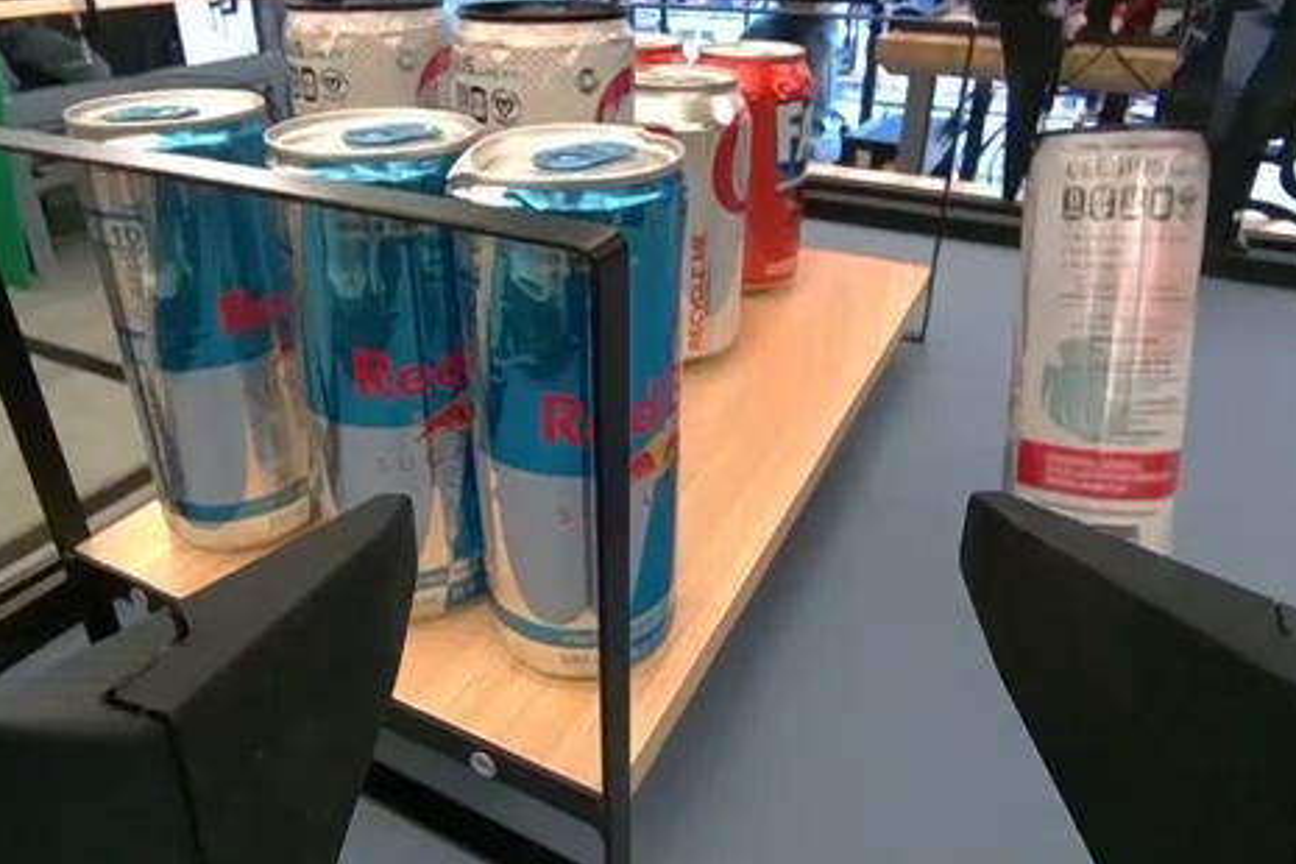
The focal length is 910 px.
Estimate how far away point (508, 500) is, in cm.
22.8
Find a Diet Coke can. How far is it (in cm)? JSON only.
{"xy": [692, 104], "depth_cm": 36.1}
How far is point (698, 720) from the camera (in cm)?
28.9
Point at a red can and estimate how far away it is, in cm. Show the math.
Pixel: (767, 62)
Edges: (750, 43), (795, 267)
Size in pixels = √((795 - 750)² + (267 - 43)²) = 228 px
Actual size ≈ 11.8 cm
Distance from the camera = focal length · actual size / size in pixels = 910 · 11.8 / 228 = 47.1 cm
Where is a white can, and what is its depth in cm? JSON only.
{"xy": [1119, 182], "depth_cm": 28.6}
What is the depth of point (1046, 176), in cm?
30.2
